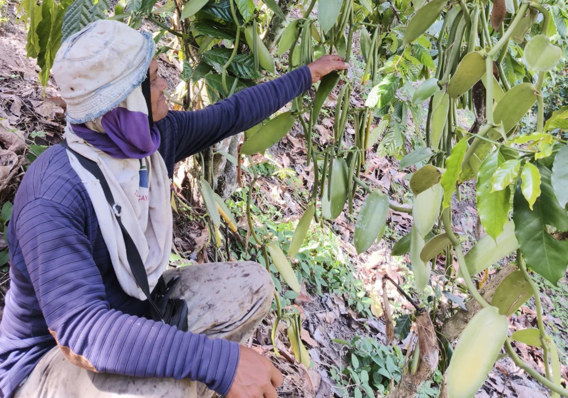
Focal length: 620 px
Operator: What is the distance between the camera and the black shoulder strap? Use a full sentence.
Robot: Looking through the camera, the black shoulder strap is about 1.51m away.
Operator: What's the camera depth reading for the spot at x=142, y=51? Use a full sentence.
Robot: The distance from the camera to the spot at x=142, y=51 is 1.49m.
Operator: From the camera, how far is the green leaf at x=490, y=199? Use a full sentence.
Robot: The green leaf at x=490, y=199 sits 1.02m from the camera.
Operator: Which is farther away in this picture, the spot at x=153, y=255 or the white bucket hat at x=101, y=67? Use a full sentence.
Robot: Between the spot at x=153, y=255 and the white bucket hat at x=101, y=67, the object deeper in the scene is the spot at x=153, y=255.
